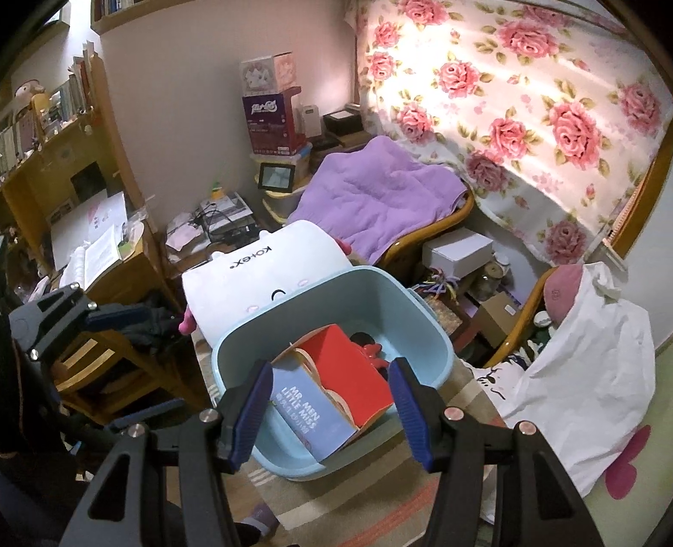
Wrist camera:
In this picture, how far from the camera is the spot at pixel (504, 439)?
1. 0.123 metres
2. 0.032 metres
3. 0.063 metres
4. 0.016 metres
3
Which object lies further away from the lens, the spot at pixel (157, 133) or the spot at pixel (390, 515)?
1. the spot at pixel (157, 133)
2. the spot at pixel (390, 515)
1
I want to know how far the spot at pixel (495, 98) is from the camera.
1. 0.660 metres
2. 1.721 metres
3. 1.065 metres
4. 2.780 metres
1
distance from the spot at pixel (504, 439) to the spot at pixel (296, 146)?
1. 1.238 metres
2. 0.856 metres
1
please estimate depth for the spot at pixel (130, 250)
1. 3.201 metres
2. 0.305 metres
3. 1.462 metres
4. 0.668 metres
4
